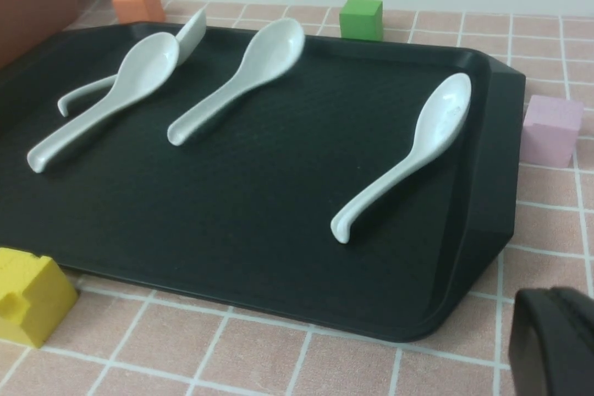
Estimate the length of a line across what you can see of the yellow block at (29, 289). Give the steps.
Real size: about 5.0 cm
Edge pixels: (17, 343), (37, 256)
Size in the image = sqrt((37 - 17)^2 + (343 - 256)^2) = 89 px
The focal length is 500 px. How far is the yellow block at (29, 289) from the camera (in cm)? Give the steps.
Depth = focal length * real size / size in the image = 500 * 5.0 / 89 = 28.1 cm
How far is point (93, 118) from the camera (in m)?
0.404
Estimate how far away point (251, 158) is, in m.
0.384
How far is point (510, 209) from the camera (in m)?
0.291
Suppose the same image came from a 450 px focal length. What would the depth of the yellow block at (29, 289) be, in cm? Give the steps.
Depth = focal length * real size / size in the image = 450 * 5.0 / 89 = 25.3 cm
